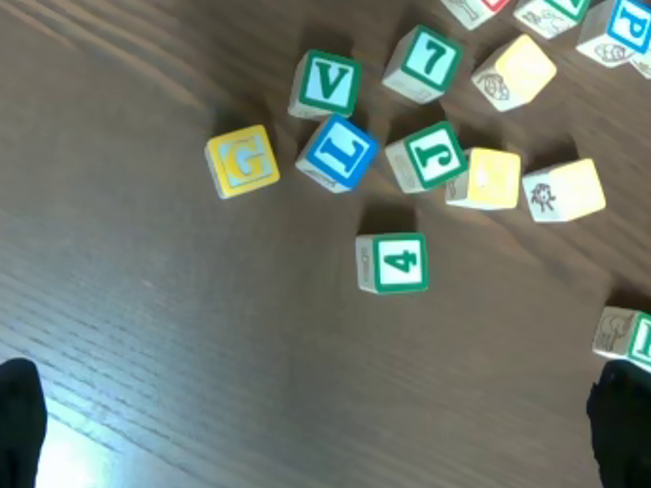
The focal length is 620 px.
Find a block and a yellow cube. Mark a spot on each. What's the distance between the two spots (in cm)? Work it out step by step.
Block: at (517, 72), depth ≈ 35.0 cm
Yellow cube: at (483, 188), depth ≈ 34.0 cm
Difference in the image plane ≈ 6.9 cm
Depth difference = 35.0 - 34.0 = 1.0 cm
Total distance = √(difference in the image plane² + depth difference²) = √(6.9² + 1.0²) = 7.0 cm
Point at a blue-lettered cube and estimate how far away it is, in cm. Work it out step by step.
Position in the image: (335, 159)
Opposite edges: (320, 181), (357, 126)
Size in the image = √((357 - 320)² + (181 - 126)²) = 66 px
Actual size ≈ 3.5 cm
Depth = focal length · actual size / size in the image = 620 · 3.5 / 66 = 32.9 cm
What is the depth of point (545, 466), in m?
0.366
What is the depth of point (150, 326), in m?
0.323
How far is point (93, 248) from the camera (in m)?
0.320
